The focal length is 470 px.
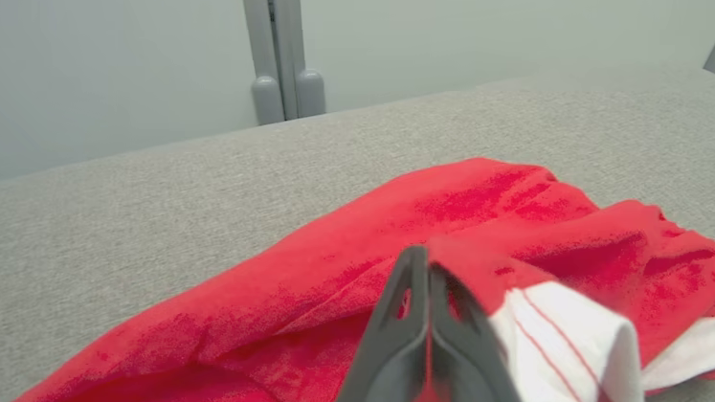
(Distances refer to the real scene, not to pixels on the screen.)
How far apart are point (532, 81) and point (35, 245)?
43.5cm

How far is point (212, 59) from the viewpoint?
68.5cm

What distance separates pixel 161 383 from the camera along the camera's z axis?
177 mm

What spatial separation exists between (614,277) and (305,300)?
0.407ft

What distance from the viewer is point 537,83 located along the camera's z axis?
0.467 meters

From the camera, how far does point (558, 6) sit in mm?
845

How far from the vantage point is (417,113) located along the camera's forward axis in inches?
16.02

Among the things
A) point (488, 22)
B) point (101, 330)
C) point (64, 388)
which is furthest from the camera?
point (488, 22)

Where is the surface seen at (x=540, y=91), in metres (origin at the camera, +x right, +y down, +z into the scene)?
(0.179, -0.108, 0.449)

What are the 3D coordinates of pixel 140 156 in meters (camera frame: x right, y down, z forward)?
(-0.161, -0.032, 0.371)

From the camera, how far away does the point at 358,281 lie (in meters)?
0.167

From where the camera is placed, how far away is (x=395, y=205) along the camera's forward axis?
7.87 inches

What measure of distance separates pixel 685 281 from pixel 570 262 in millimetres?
60

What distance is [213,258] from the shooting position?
10.36 inches

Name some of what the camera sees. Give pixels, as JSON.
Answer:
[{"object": "white hem", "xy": [576, 357]}]

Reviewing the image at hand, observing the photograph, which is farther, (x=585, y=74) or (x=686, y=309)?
(x=585, y=74)

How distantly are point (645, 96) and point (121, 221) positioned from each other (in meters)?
0.469

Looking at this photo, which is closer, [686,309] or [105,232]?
[686,309]
